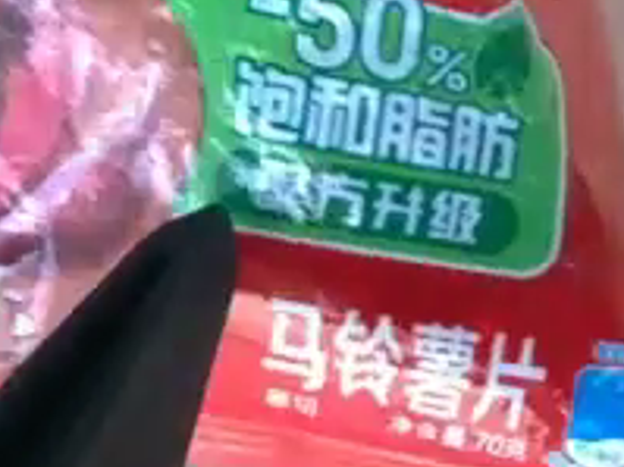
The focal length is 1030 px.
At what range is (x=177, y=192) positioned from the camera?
144 millimetres

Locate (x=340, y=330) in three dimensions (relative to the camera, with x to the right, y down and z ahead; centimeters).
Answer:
(0.4, 1.3, 14.0)

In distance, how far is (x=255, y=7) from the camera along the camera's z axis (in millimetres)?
142

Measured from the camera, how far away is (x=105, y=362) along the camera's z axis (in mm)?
100

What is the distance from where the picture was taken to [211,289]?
0.117 meters

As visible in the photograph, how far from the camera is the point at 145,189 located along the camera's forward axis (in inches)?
5.69

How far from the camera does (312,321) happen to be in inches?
5.55

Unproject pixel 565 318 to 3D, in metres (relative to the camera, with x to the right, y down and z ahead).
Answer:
(0.034, 0.012, 0.136)

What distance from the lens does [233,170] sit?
142 millimetres

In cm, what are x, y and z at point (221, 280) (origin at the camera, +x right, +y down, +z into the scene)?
(-0.9, 0.5, 11.9)

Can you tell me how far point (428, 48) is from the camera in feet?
0.456

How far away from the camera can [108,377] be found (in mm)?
98
